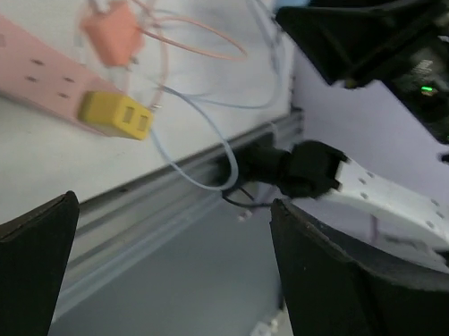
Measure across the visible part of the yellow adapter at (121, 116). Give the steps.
True size ≈ 5.6 cm
Edge pixels: (80, 106), (150, 123)
Size in pixels = √((150 - 80)² + (123 - 106)²) = 72 px
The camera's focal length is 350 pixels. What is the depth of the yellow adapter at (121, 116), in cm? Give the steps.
Depth = focal length · true size / size in pixels = 350 · 5.6 / 72 = 27.2 cm
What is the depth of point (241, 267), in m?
0.698
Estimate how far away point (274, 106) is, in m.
0.688
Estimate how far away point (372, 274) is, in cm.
7.0
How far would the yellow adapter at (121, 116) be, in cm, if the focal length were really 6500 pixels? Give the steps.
Depth = focal length · true size / size in pixels = 6500 · 5.6 / 72 = 505.6 cm
